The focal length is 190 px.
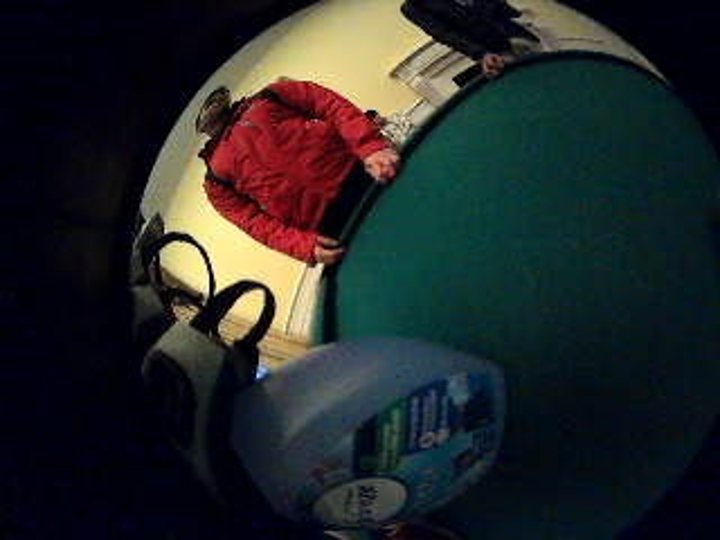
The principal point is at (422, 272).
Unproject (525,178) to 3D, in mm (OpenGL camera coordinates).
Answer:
(92, 83, -133)

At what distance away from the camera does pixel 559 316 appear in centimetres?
8.6

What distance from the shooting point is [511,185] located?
0.470 feet

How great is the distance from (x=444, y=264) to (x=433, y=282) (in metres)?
0.021

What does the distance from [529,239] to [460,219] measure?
0.262 ft

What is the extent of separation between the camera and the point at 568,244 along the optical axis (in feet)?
0.306

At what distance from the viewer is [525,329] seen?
3.91 inches

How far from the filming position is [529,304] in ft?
0.338

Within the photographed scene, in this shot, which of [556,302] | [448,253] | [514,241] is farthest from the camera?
[448,253]

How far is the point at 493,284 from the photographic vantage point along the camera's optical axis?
0.423 feet

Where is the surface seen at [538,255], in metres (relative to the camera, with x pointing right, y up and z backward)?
(0.079, 0.011, -0.108)

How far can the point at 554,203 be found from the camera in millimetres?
107

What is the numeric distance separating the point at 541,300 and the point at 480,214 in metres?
0.097

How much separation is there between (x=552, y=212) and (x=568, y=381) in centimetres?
11.1

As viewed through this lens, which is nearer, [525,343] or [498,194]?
[525,343]

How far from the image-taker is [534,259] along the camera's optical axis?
11.0 cm

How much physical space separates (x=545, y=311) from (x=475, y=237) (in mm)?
88

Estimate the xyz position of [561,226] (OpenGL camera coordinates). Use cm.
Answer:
(9.5, 3.2, -10.0)

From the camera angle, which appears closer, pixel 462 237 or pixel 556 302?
pixel 556 302

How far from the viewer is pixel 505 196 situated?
14.6 centimetres

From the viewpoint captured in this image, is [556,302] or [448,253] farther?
[448,253]

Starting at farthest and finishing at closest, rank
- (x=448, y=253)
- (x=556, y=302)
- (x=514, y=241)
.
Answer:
(x=448, y=253) > (x=514, y=241) > (x=556, y=302)
